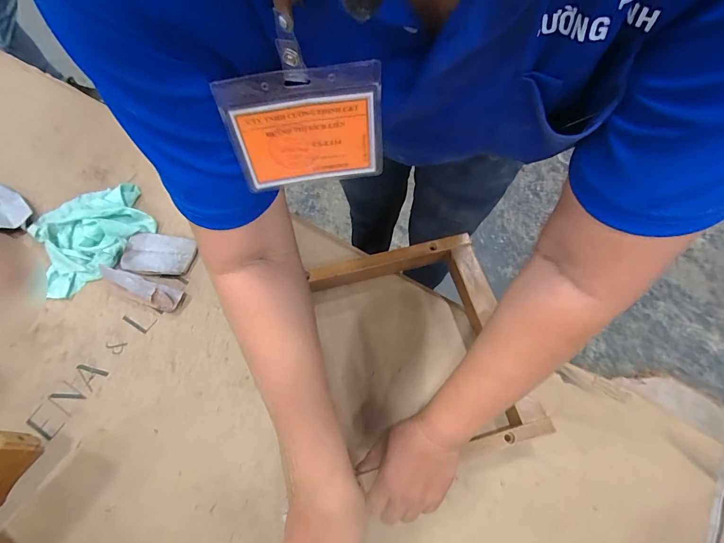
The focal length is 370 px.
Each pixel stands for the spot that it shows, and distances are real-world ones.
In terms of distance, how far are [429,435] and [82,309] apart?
1.703ft

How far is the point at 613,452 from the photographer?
49.1 cm

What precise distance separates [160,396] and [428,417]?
359 millimetres

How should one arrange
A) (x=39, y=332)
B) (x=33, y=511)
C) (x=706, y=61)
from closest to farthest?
(x=706, y=61) < (x=33, y=511) < (x=39, y=332)

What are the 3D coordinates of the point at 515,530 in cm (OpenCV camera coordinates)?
(18.2, 30.9, 44.1)

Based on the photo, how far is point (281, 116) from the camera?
23.7 centimetres

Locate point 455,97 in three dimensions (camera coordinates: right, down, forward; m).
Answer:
(0.064, -0.119, 0.254)

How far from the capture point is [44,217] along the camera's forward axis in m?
0.596

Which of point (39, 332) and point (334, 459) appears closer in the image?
point (334, 459)

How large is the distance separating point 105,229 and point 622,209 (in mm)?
645

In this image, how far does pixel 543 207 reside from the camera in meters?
1.451

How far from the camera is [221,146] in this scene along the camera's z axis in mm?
246

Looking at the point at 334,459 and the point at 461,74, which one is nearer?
the point at 461,74

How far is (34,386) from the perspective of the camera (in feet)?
1.641

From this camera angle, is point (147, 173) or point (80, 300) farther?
point (147, 173)

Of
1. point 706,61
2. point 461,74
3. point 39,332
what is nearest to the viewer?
point 706,61

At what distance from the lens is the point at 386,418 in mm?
491

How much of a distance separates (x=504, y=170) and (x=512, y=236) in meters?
0.876

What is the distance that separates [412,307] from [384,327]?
0.171 feet

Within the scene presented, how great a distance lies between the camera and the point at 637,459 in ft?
1.601

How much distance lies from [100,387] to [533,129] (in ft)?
1.938

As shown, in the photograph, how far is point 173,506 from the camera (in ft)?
1.469

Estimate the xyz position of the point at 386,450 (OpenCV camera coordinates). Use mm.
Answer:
(28, 205, 425)
